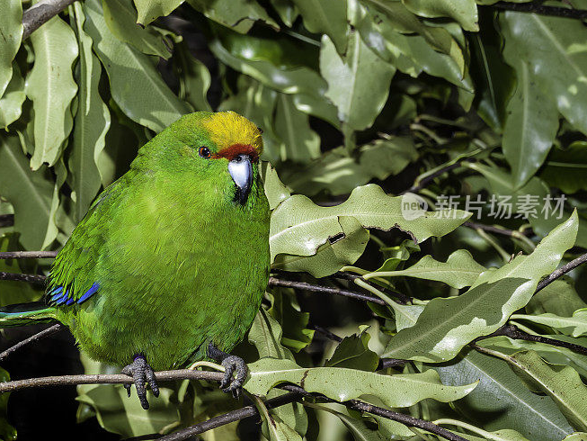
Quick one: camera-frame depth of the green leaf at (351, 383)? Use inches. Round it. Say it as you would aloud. Fifteen inches.
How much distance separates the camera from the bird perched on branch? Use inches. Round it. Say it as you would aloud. Sixteen inches.
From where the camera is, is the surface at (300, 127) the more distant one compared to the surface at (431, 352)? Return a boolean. True
